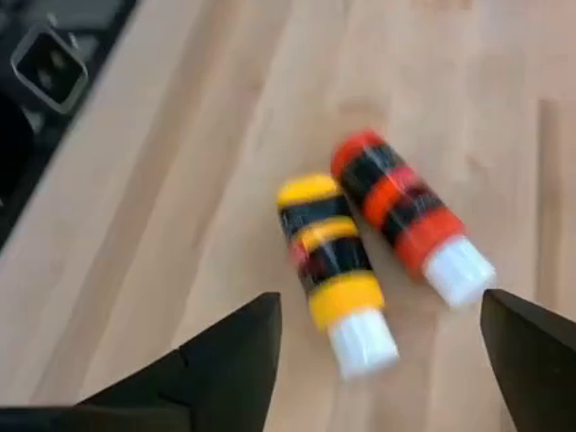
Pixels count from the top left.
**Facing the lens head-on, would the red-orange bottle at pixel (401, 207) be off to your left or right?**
left

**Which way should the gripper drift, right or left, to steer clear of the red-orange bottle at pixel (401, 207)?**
left

